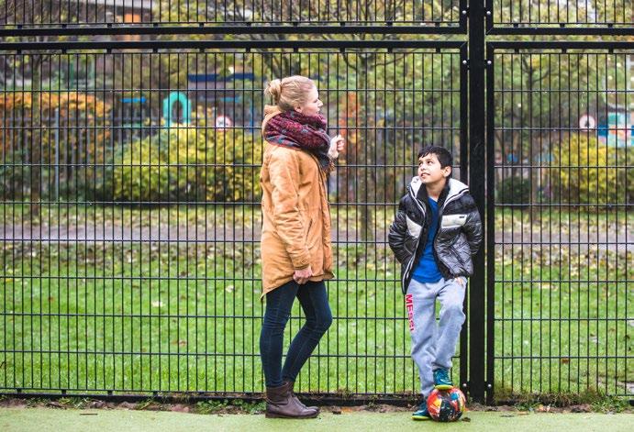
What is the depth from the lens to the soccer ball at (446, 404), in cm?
1020.3
